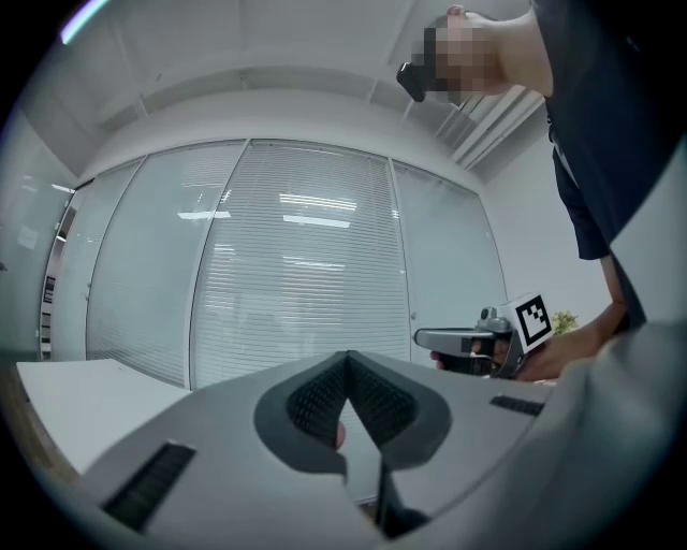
### Which is farther from the spot the photo was taken from, the spot at pixel (457, 153) or the spot at pixel (204, 192)? Return JSON.
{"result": "spot at pixel (457, 153)"}

### Work out whether the spot at pixel (422, 225) or the spot at pixel (399, 131) is the more distant one. Return JSON.
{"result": "spot at pixel (399, 131)"}

### How far is the spot at pixel (362, 241) from where the picture was taken (metres)? No need to be exact. Return JSON.
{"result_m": 0.82}

### From where the camera is, is the spot at pixel (347, 241) the more distant one compared to the spot at pixel (269, 350)? Return JSON.
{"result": true}

### Could you tell me how far apart the spot at pixel (204, 192) and the spot at pixel (399, 131) really are (metres)? No need to be exact. Return JSON.
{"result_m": 1.67}

### Tell me how far it is between the spot at pixel (269, 350) and the spot at pixel (457, 153). I need it in metres. No need to be exact. Return JSON.
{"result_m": 2.25}

